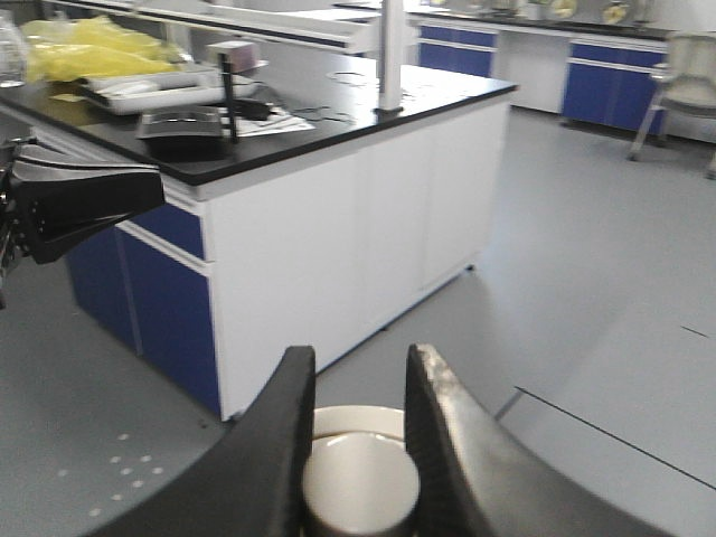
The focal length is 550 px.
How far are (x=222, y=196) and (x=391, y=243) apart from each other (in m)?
0.74

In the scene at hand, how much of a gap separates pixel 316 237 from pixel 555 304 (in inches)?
45.96

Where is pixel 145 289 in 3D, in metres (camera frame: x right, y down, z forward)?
(-0.584, 0.111, 1.502)

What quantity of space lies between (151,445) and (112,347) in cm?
48.8

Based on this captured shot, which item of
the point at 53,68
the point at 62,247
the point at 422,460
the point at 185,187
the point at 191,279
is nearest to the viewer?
the point at 422,460

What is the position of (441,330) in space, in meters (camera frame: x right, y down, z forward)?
(0.286, 0.300, 2.024)

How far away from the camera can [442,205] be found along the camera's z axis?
2.02 meters

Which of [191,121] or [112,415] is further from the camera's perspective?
[112,415]

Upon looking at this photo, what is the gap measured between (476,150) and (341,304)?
0.83 meters

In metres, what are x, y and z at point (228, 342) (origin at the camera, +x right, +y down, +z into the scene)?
(-0.330, 0.234, 1.373)

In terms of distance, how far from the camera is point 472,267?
2468mm

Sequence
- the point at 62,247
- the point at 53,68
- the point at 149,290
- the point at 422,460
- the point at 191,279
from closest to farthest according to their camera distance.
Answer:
1. the point at 422,460
2. the point at 62,247
3. the point at 191,279
4. the point at 149,290
5. the point at 53,68

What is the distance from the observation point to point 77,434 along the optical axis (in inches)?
58.47

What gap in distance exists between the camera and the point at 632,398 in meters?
1.74

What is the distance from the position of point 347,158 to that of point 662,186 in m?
2.82

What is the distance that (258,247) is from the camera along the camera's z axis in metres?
1.35

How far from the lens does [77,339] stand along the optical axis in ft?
6.08

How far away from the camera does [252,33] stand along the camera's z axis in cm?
170.5

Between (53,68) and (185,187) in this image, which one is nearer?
(185,187)

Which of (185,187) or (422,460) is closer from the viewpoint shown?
(422,460)

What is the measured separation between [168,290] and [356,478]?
142.1 cm

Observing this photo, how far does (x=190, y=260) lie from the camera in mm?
1289

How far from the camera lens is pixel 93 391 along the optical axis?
1.64 m
